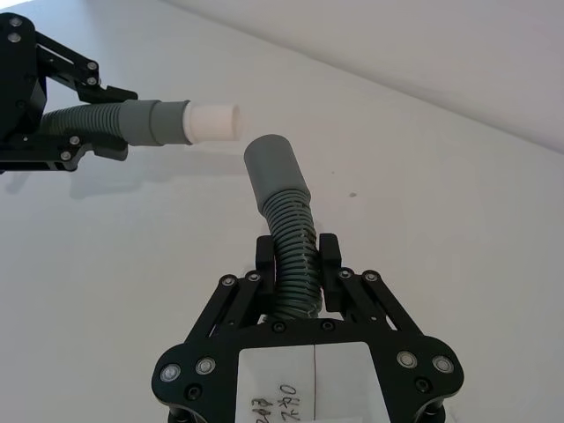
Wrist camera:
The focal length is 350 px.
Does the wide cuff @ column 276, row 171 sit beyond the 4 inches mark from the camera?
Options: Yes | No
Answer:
Yes
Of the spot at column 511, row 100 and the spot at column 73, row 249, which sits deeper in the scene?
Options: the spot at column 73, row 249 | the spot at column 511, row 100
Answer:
the spot at column 511, row 100
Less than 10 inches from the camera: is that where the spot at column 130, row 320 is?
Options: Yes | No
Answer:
Yes
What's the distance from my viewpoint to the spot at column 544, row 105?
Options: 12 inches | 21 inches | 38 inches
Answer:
12 inches
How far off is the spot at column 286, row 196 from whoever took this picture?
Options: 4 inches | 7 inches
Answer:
7 inches
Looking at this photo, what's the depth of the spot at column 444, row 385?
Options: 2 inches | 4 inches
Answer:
4 inches
